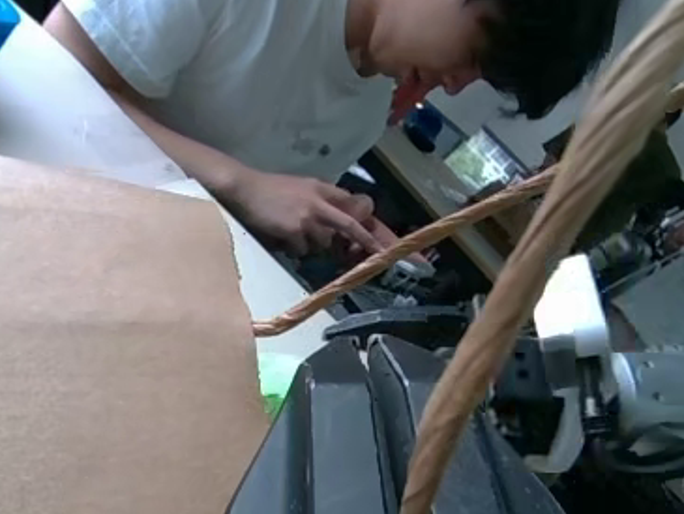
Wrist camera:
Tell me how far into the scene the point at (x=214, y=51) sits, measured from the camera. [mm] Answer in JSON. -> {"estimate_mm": 795}
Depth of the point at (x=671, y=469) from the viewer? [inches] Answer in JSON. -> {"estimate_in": 13.8}
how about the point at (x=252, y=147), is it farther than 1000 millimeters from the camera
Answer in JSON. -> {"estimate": false}
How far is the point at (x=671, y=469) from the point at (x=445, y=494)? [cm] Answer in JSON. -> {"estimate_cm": 33.3}
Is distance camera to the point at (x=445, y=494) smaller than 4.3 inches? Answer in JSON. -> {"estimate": true}
